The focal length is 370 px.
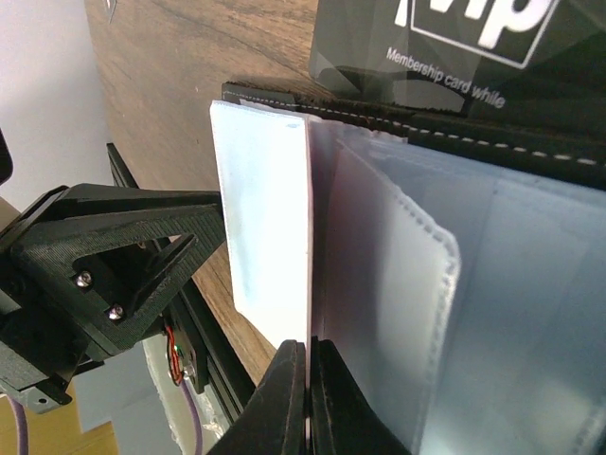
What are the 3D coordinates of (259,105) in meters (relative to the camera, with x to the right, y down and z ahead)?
(-0.014, -0.042, 0.128)

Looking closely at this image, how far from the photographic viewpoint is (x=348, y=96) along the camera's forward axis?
0.094m

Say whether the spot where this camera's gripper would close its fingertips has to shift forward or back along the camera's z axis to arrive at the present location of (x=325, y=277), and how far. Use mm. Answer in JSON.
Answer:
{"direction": "forward", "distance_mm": 18}

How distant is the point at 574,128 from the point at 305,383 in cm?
6.5

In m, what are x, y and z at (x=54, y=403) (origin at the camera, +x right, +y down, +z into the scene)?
(-0.103, 0.073, 0.152)

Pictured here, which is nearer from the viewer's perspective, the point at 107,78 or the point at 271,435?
the point at 271,435

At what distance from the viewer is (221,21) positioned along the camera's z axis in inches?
5.67

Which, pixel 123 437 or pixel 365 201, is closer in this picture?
pixel 365 201

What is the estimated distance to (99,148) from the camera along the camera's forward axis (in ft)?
1.842

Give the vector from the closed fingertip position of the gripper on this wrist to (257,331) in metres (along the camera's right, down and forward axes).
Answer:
(-0.025, 0.020, 0.100)

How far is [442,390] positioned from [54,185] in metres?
0.632

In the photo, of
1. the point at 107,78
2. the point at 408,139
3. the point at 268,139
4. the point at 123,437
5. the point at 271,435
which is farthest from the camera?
the point at 123,437

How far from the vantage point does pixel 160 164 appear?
0.941ft

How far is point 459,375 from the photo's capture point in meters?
0.074

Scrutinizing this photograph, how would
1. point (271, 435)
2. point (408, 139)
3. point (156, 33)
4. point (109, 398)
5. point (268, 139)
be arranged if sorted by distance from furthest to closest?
point (109, 398), point (156, 33), point (268, 139), point (408, 139), point (271, 435)

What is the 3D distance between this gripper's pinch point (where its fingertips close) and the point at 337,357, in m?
0.017

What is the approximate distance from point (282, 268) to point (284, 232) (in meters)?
0.016

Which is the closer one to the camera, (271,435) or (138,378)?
(271,435)

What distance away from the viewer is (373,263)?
0.299 ft

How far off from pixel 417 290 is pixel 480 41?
0.160 ft

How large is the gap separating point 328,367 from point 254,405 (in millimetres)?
20

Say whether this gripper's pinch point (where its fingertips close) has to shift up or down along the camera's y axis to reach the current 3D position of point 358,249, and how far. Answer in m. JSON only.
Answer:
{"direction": "up", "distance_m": 0.029}

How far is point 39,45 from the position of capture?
45.2 cm

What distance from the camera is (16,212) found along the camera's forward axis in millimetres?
185

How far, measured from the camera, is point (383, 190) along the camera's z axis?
8.1 cm

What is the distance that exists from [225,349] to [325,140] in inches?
8.95

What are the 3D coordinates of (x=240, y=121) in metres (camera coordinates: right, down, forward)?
(-0.020, -0.035, 0.122)
